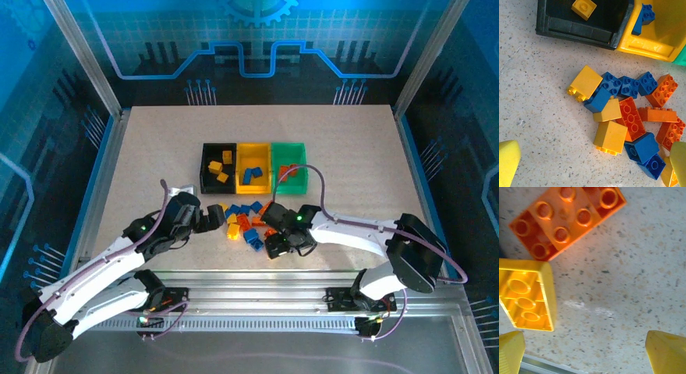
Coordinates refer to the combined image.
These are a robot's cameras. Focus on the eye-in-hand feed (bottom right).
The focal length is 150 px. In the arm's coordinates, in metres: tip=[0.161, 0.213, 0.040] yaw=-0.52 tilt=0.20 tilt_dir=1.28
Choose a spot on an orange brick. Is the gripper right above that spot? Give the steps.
Orange brick: at (566, 222)
Spot straight below the gripper: (586, 313)
Error right in the image ~ -0.009 m
Error up in the image ~ 0.068 m
Image right, in the arm's axes = (cos(yaw), sin(yaw)) = (cos(-0.52), sin(-0.52)) = (0.868, -0.497)
Image up, in the arm's axes = (-sin(yaw), cos(yaw)) = (0.497, 0.868)
Move = error right * image right + error up * image up = -0.009 * (0.868, -0.497) + 0.068 * (0.497, 0.868) = (0.026, 0.063) m
Goal = tip + move = (0.161, 0.213) + (0.026, 0.063) = (0.187, 0.276) m
Length of the move = sqrt(0.026**2 + 0.063**2) = 0.068 m
Lined up (within 0.02 m)? 0.068 >= 0.02, so no
